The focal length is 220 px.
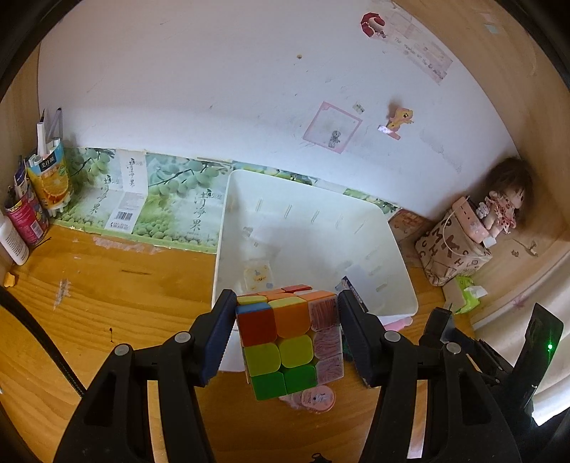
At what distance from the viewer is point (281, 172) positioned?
36.0 centimetres

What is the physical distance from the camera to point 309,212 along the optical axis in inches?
17.03

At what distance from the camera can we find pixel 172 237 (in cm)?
32.5

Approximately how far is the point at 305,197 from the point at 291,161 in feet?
0.269

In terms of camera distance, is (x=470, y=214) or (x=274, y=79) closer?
(x=274, y=79)

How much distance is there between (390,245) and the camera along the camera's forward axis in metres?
0.384

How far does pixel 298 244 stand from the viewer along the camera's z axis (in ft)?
1.338

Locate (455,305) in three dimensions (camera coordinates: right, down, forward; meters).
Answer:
(0.460, 0.181, 0.440)

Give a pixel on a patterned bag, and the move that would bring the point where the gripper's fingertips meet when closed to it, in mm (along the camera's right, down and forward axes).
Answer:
(452, 249), offset (416, -7, 297)

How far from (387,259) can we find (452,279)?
0.952 feet

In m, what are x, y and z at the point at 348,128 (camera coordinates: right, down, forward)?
(0.098, -0.170, 0.300)

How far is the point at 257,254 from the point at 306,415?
0.265 metres

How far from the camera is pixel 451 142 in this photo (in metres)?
0.310

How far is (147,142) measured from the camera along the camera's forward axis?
0.273 meters

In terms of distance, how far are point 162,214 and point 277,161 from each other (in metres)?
0.221

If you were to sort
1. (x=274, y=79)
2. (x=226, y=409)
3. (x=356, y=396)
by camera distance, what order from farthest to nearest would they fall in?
1. (x=356, y=396)
2. (x=274, y=79)
3. (x=226, y=409)

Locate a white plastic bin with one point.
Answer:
[404,263]

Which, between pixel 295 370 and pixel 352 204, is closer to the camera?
pixel 295 370

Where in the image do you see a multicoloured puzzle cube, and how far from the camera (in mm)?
[290,339], 97 mm

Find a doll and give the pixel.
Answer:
[502,206]

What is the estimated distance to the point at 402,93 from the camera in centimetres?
24.5
